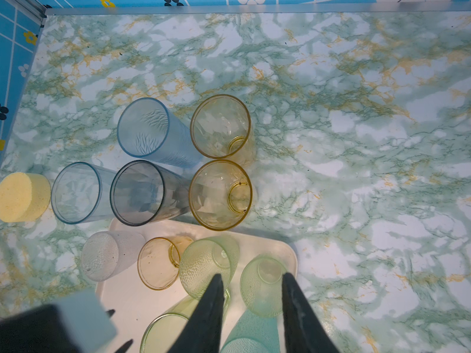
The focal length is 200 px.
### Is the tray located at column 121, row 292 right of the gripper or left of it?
It's left for the tray located at column 121, row 292.

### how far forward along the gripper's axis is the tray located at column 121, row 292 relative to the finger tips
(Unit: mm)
The tray located at column 121, row 292: 190 mm.

